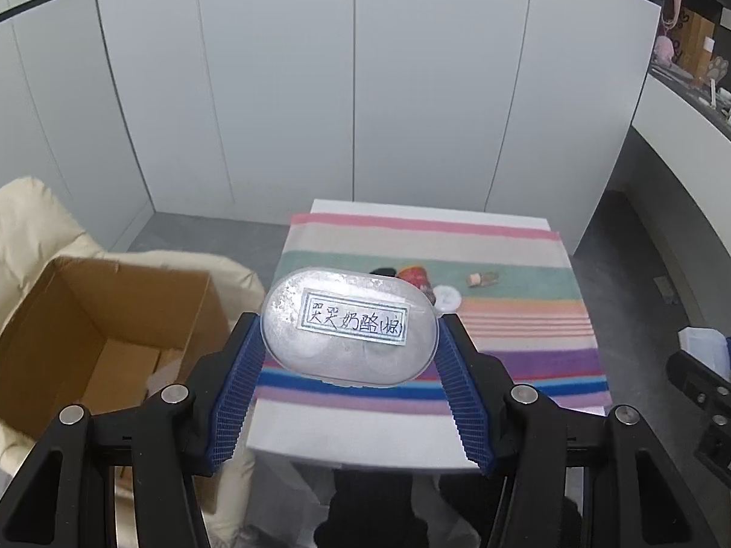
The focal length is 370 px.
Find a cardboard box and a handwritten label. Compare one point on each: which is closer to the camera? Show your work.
Cardboard box: at (96, 325), depth ≈ 55.0 cm
Handwritten label: at (330, 314), depth ≈ 12.3 cm
Comparison: 12.3 < 55.0
Answer: handwritten label
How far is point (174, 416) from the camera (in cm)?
6.9
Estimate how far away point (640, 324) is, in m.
1.039
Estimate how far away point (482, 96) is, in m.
0.982
